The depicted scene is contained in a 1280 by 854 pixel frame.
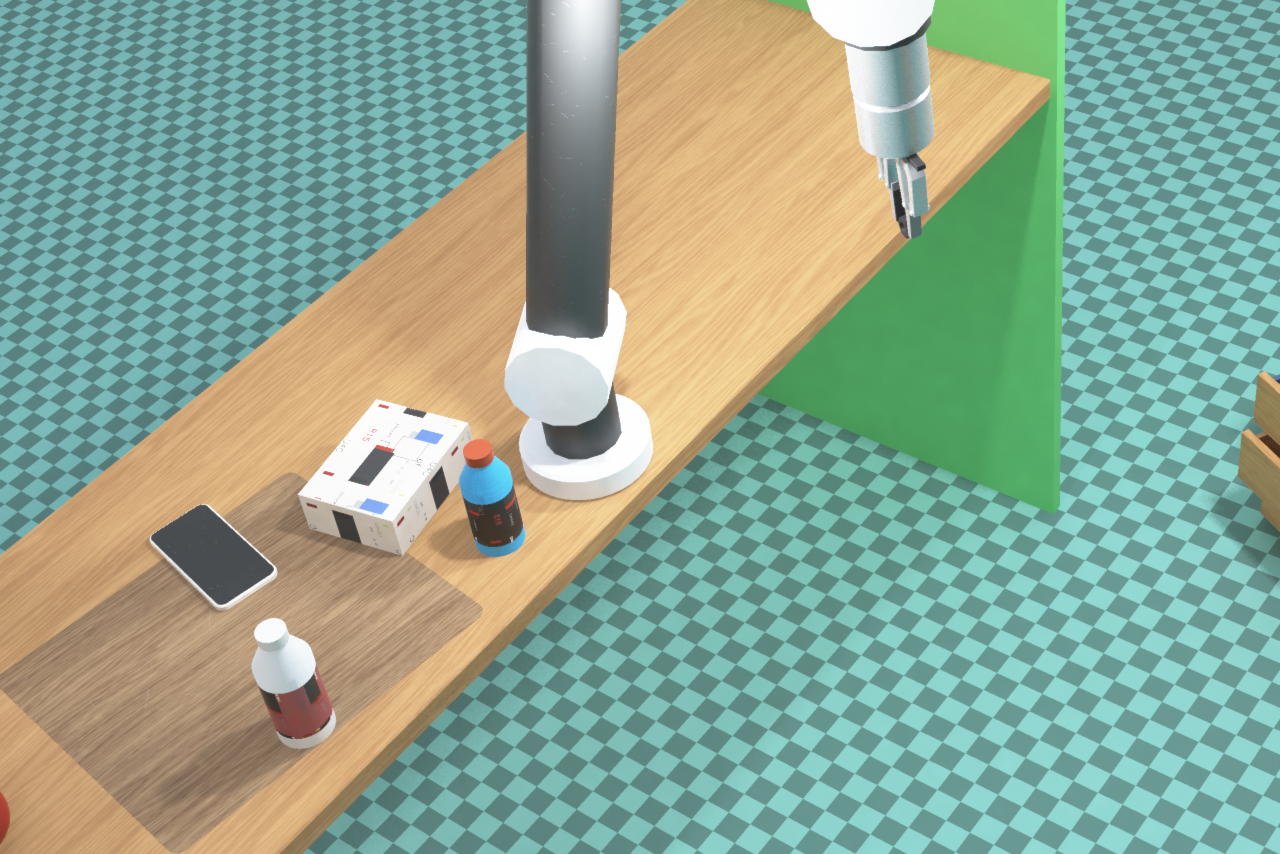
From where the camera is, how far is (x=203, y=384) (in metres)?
3.652

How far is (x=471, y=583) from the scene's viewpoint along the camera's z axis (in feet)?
6.809

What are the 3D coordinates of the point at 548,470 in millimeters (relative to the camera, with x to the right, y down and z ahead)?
(-97, 46, 2134)

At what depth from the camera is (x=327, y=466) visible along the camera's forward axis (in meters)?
2.157

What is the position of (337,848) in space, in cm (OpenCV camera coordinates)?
(-42.9, 59.8, 284.4)

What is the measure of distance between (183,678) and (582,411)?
487mm

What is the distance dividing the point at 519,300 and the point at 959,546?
100.7 cm

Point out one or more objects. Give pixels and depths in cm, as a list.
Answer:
- box (387, 477): 213.2 cm
- phone (213, 557): 214.3 cm

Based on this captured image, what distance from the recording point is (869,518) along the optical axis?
318.1 centimetres

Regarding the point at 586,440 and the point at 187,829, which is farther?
the point at 586,440

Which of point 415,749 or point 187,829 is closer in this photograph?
point 187,829

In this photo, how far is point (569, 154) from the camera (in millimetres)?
1865

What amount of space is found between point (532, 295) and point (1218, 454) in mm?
1568

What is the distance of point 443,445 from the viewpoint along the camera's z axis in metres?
2.157

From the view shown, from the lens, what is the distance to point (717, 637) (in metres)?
3.040

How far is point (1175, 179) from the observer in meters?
3.714

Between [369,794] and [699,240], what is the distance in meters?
1.002
